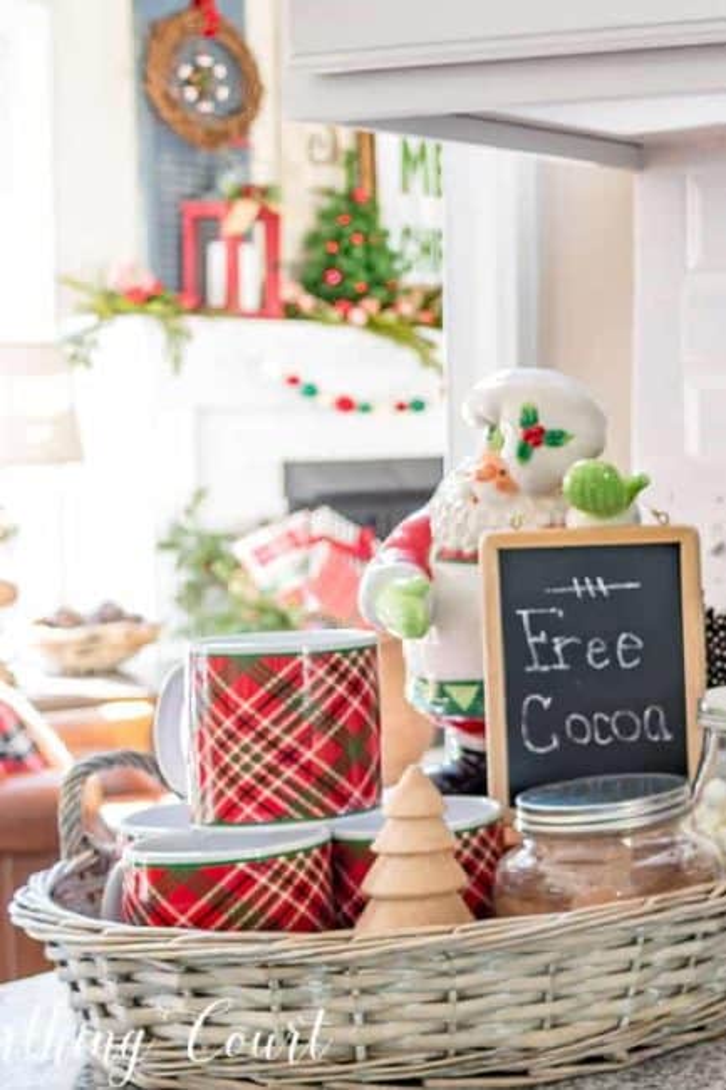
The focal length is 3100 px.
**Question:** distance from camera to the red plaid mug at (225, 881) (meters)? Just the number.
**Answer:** 1.541

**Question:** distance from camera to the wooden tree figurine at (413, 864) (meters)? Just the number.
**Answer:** 1.542

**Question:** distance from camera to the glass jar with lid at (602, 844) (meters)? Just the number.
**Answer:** 1.577

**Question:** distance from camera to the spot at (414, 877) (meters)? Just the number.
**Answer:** 1.539

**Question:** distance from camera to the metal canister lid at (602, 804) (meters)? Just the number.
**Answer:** 1.567

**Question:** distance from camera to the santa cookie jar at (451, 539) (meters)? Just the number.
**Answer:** 1.822

